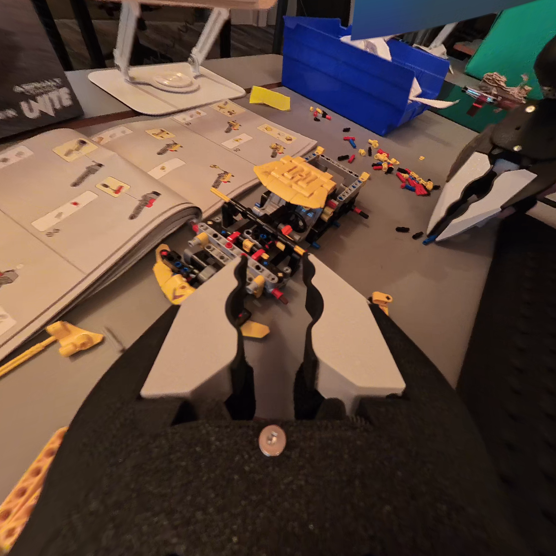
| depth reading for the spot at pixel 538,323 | 0.217 m |
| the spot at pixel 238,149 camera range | 0.334 m |
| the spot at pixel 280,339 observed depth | 0.187 m |
